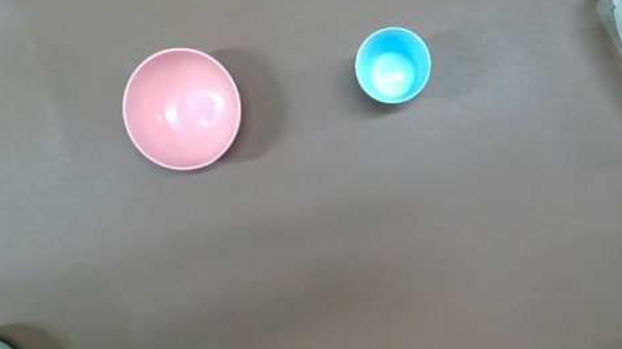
the blue bowl at 392,59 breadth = 0.080 metres
depth at the blue bowl at 392,59 = 0.588 metres
